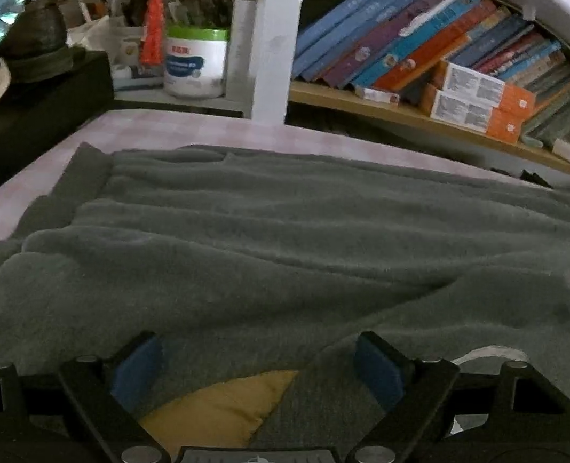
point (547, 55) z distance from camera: 46.4 centimeters
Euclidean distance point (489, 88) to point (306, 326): 44.9 centimeters
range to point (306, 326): 15.8 centimeters
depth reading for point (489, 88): 44.8 centimeters
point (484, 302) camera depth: 17.2 centimeters
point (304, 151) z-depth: 39.2 centimeters
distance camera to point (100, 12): 54.8 centimeters
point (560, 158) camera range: 49.1 centimeters
